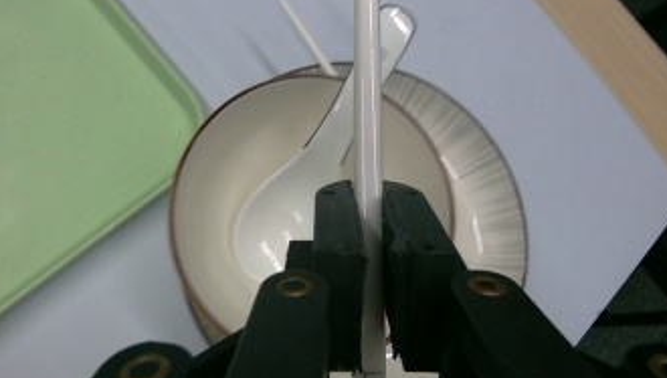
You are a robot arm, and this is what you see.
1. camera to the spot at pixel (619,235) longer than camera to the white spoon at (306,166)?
Yes
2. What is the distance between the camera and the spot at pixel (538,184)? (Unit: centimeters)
28.5 cm
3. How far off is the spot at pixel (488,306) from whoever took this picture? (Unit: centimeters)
6.3 cm
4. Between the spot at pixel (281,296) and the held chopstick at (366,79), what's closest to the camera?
The spot at pixel (281,296)
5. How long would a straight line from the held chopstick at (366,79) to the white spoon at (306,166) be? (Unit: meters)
0.113 m
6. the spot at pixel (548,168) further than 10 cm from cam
Yes
